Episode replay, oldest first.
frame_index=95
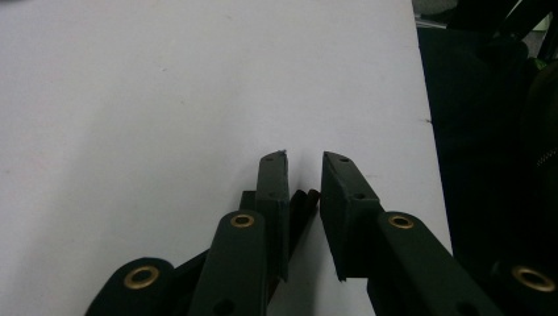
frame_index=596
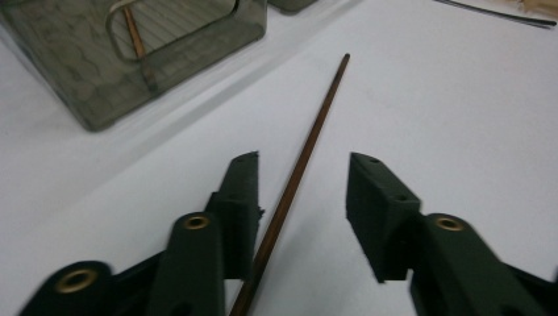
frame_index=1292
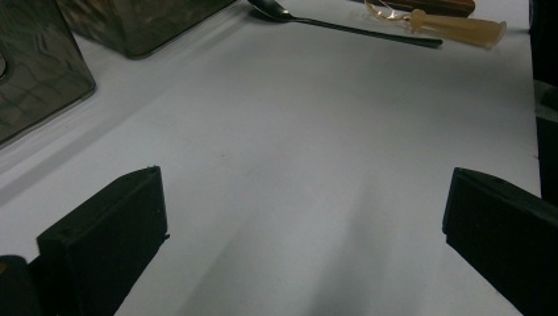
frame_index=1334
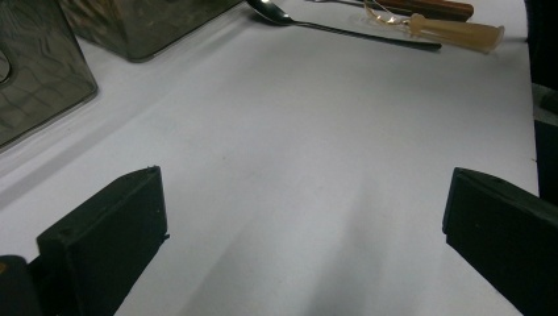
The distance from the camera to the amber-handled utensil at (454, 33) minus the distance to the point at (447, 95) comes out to 4.4 cm.
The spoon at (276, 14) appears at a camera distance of 24.9 cm.
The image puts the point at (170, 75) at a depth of 19.9 cm.
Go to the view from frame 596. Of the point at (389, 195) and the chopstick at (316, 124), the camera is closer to the point at (389, 195).
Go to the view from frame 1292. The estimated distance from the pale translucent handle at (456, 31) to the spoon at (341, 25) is 10.6 cm.
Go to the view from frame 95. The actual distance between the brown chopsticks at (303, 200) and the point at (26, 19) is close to 16.5 cm.
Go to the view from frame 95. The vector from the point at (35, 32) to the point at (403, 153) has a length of 18.6 cm.
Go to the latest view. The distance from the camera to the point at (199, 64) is 21.0 cm.
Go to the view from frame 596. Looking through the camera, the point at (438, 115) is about 19.8 cm away.
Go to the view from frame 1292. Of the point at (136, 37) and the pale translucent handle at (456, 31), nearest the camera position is the point at (136, 37).
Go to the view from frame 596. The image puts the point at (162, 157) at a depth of 16.4 cm.
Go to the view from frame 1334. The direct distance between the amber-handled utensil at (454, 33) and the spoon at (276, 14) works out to 16.5 cm.
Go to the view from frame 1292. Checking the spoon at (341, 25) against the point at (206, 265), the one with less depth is the point at (206, 265).
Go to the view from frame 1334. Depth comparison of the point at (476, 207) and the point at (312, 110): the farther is the point at (312, 110).
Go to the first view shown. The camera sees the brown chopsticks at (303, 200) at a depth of 10.1 cm.
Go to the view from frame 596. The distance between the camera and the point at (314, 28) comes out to 24.6 cm.
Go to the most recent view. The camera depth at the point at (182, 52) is 21.7 cm.
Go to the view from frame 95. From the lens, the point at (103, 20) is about 14.8 cm away.
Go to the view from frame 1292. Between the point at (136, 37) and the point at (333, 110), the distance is 14.2 cm.
